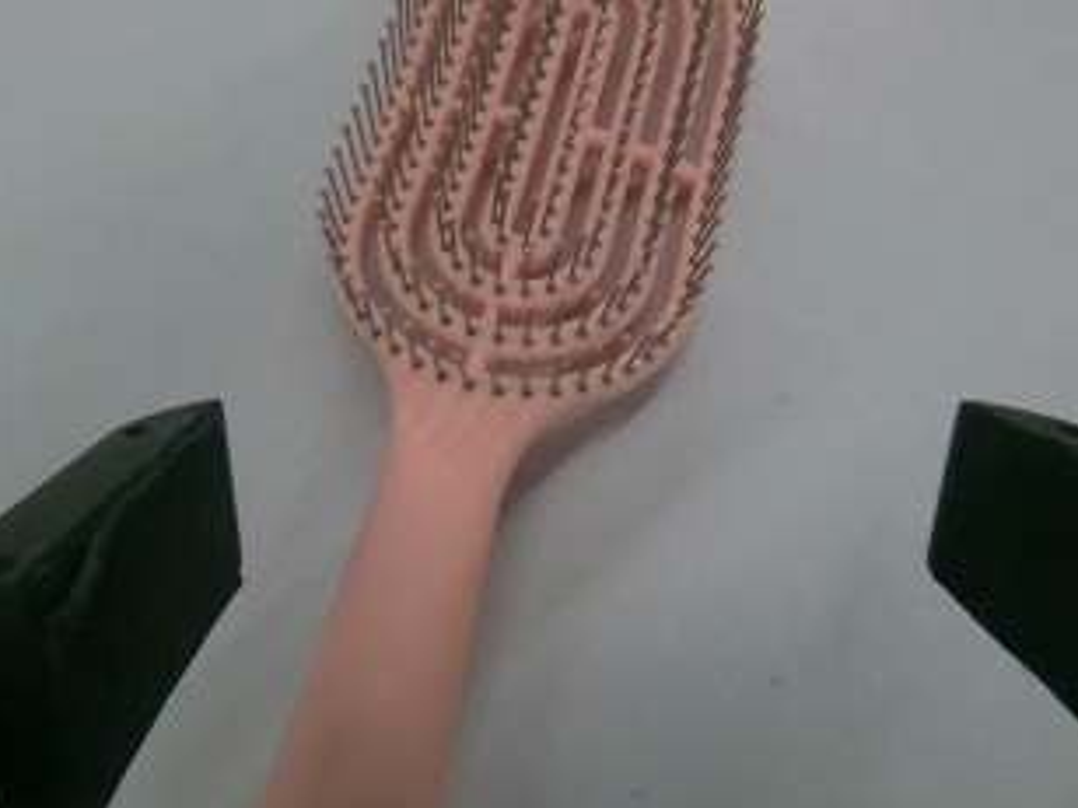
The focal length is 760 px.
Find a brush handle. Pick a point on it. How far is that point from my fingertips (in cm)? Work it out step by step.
Where the fingertips would meet: pixel (572, 434), depth ≈ 11.2 cm
Brush handle: pixel (358, 778), depth ≈ 11.2 cm
Ahead = object depth − fingertip depth = 11.2 − 11.2 = 0.0 cm
Right of the fingertips ≈ -3.1 cm
Down from the fingertips ≈ 5.1 cm
Straight-line distance = √(ahead² + right² + down²) = √(0.0² + (-3.1)² + 5.1²) = 6.0 cm
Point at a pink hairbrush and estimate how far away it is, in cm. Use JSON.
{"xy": [533, 169], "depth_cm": 14.8}
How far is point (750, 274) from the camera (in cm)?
15.7
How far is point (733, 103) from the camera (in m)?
0.16
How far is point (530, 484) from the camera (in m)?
0.15
